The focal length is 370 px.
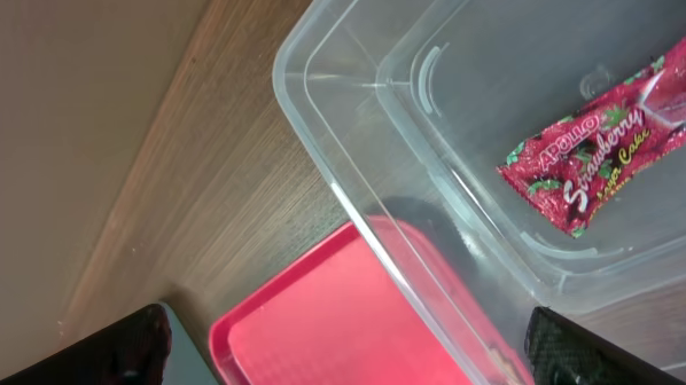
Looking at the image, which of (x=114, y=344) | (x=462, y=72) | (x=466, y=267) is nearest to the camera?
(x=114, y=344)

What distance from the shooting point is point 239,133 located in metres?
0.325

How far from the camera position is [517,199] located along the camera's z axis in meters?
0.217

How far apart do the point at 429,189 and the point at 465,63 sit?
0.080 m

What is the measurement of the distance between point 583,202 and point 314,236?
194mm

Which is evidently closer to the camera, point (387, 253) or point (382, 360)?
point (387, 253)

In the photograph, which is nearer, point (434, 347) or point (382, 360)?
point (434, 347)

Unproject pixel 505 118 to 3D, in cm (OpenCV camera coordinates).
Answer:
(9.3, -4.2, 21.0)

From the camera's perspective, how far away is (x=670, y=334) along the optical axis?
19.6 centimetres

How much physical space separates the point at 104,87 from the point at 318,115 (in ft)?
0.786

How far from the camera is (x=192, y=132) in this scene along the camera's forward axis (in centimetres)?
35.6

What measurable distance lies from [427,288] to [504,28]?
5.78 inches

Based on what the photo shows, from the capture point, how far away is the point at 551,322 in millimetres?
84

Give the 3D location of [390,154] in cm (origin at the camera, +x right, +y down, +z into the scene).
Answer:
(3.2, -2.6, 25.0)

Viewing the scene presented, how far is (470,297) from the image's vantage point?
0.795ft

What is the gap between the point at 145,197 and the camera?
427 mm

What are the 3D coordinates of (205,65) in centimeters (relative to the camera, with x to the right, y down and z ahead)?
(-12.0, -11.2, 32.6)

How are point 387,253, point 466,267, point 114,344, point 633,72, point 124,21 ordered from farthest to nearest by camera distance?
point 124,21, point 466,267, point 633,72, point 387,253, point 114,344

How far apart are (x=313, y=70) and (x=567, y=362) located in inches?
5.68

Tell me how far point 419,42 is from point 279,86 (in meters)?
0.105

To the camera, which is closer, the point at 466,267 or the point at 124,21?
the point at 466,267

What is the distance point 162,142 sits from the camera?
38.5 centimetres

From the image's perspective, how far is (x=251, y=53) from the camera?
0.972 ft
